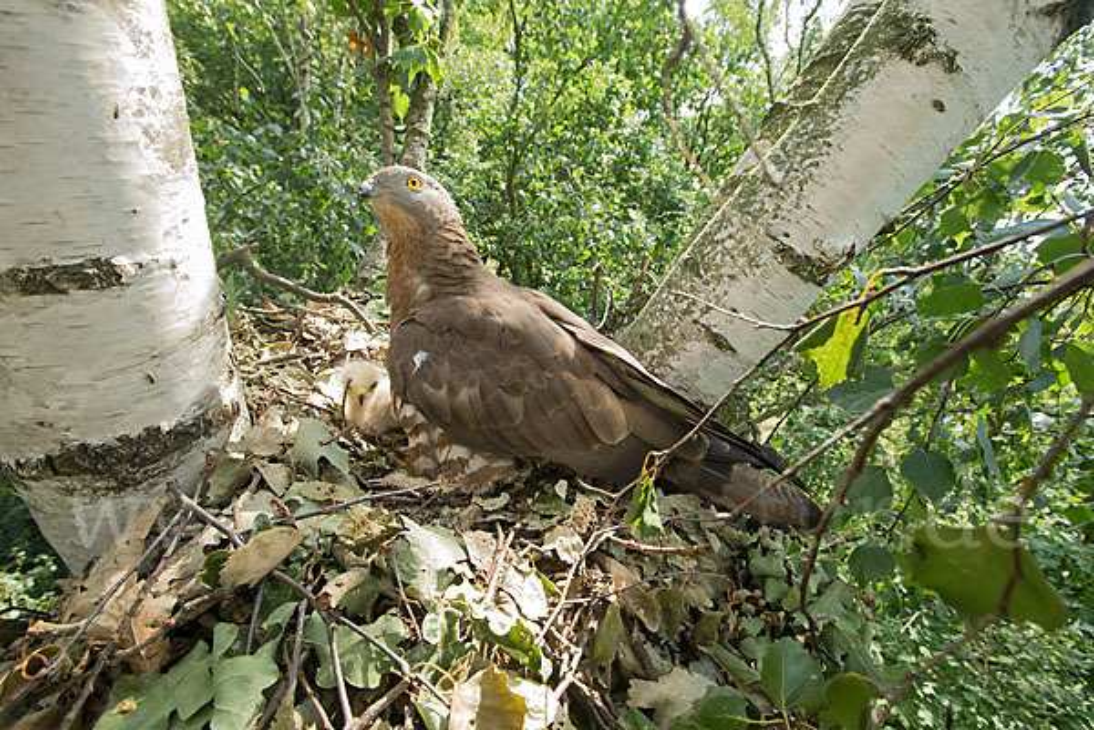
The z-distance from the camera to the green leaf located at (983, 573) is 0.217 m.
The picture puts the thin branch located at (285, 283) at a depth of 0.771 m.
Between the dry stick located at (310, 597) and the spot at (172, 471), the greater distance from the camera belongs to the spot at (172, 471).
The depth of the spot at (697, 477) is 0.595 m.
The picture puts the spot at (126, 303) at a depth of 0.417 m.
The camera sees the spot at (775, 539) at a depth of 0.591 m.
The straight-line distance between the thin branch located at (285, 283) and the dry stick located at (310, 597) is 0.496 m.
